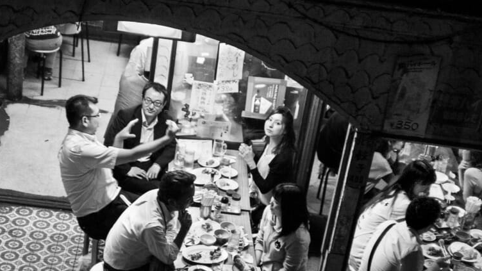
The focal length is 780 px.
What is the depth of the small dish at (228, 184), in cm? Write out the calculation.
Edge pixels: (214, 182), (238, 188)
Actual size ≈ 28.6 cm
Apparent size = √((238 - 214)² + (188 - 182)²) = 25 px
Depth = focal length · actual size / apparent size = 780 · 28.6 / 25 = 892.3 cm
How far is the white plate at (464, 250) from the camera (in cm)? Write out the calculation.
Edge pixels: (447, 247), (481, 257)
Actual size ≈ 38.6 cm
Apparent size = √((481 - 447)² + (257 - 247)²) = 35 px
Depth = focal length · actual size / apparent size = 780 · 38.6 / 35 = 860.2 cm
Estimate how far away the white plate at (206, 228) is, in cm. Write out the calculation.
Edge pixels: (189, 231), (220, 226)
Actual size ≈ 33.4 cm
Apparent size = √((220 - 189)² + (231 - 226)²) = 31 px
Depth = focal length · actual size / apparent size = 780 · 33.4 / 31 = 840.4 cm
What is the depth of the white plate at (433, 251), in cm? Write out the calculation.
Edge pixels: (422, 251), (445, 251)
Actual size ≈ 25.0 cm
Apparent size = 445 - 422 = 23 px
Depth = focal length · actual size / apparent size = 780 · 25.0 / 23 = 847.8 cm
